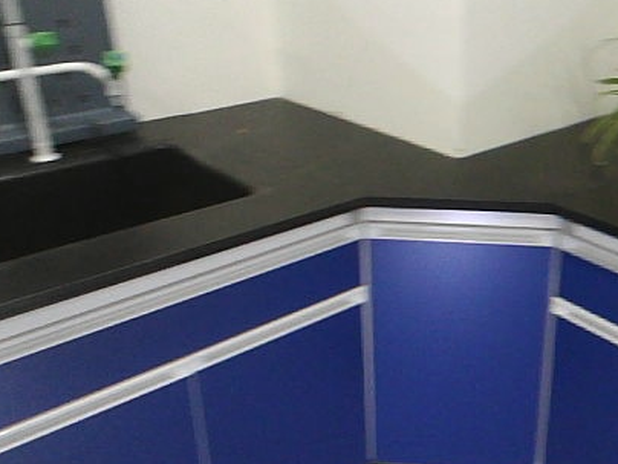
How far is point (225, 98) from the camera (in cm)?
201.3
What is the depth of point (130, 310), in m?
1.251
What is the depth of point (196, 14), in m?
1.901
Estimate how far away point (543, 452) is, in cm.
165.7
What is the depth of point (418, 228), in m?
1.499
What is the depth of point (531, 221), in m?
1.459
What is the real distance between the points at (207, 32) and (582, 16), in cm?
93.9
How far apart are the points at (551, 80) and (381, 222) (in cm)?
60.6
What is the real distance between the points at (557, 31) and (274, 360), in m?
0.992
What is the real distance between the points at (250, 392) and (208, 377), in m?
0.105
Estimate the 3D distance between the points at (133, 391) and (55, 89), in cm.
80.6
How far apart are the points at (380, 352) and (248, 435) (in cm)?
32.3
